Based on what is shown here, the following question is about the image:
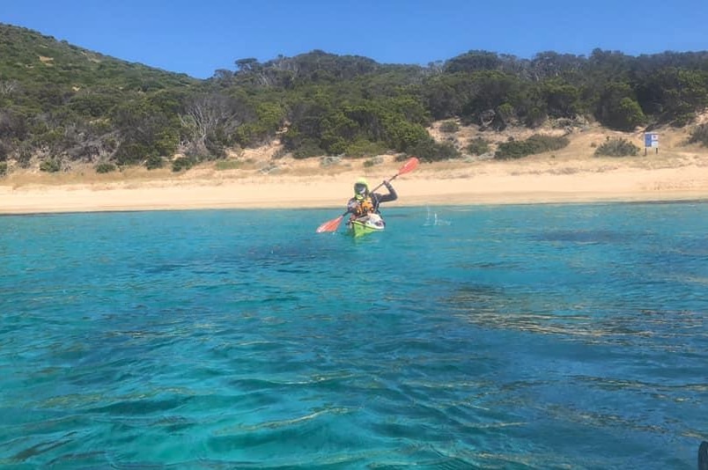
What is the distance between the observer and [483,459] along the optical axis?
389cm

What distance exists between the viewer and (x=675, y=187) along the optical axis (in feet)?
82.3

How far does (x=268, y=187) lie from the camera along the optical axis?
30141 millimetres

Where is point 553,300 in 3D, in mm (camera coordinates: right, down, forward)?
(2606, 857, 8195)

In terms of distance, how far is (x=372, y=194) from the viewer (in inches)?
653

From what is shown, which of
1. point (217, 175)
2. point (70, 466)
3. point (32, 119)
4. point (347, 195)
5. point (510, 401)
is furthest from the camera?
point (32, 119)

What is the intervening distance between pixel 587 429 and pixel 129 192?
97.8 ft

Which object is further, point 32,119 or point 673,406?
point 32,119

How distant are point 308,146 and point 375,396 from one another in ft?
108

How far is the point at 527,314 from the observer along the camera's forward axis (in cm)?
743

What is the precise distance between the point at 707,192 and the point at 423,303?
20.1 meters

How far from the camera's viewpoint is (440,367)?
18.4ft

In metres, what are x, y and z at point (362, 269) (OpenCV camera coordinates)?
(0.15, 0.63, 11.29)

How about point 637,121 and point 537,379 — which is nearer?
point 537,379

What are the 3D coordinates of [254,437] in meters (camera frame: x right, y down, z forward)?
(-0.70, 1.43, 4.41)

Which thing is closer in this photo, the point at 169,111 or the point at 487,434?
the point at 487,434

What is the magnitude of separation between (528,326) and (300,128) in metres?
33.8

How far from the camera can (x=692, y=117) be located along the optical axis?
35.1 meters

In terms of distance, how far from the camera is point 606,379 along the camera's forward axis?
5125mm

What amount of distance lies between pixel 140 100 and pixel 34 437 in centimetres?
4419

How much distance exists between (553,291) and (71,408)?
6319 millimetres

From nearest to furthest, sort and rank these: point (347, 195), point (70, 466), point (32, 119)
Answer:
point (70, 466), point (347, 195), point (32, 119)

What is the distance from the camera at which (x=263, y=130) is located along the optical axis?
39562mm
